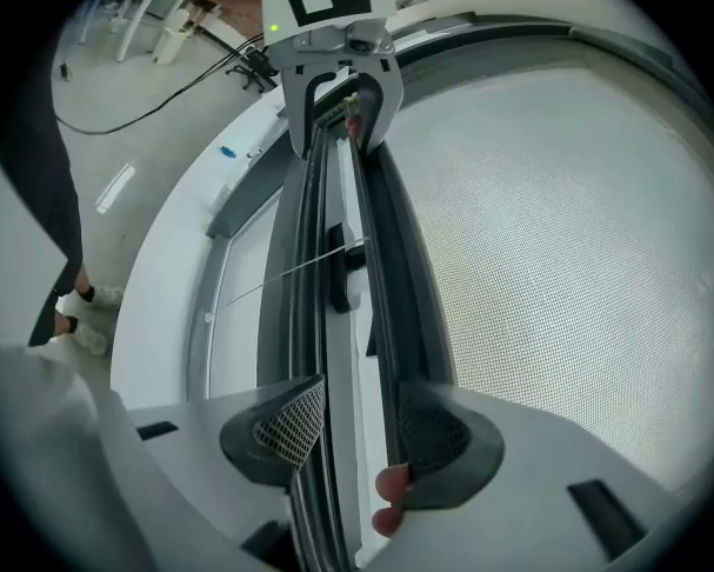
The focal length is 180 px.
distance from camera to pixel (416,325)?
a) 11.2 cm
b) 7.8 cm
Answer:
a) 11.2 cm
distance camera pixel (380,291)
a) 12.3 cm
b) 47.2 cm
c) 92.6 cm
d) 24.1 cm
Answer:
a) 12.3 cm
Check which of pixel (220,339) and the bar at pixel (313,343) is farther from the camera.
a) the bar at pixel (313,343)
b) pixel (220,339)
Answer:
b) pixel (220,339)
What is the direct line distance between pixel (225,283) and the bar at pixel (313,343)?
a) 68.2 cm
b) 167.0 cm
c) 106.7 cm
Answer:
a) 68.2 cm
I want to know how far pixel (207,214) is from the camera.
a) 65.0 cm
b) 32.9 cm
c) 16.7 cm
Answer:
a) 65.0 cm
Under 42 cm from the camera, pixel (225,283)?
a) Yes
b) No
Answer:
b) No
